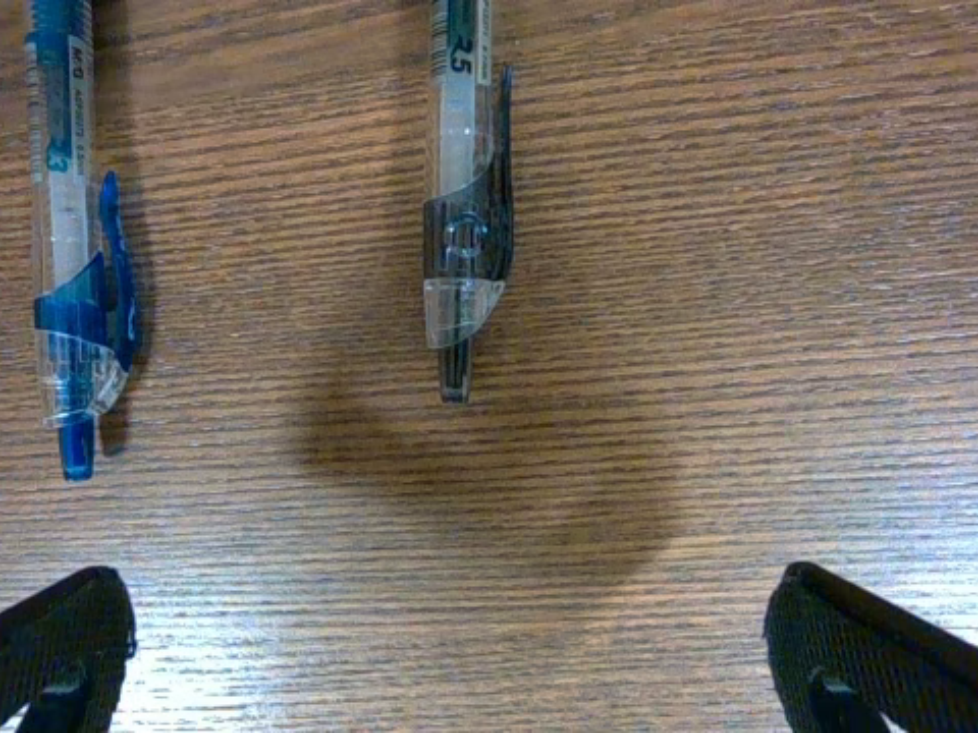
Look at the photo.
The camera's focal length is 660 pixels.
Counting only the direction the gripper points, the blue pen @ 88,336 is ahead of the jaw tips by 3.6 centimetres.
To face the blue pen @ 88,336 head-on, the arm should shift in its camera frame up.
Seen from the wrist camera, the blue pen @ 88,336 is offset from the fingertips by 6.5 centimetres to the left.
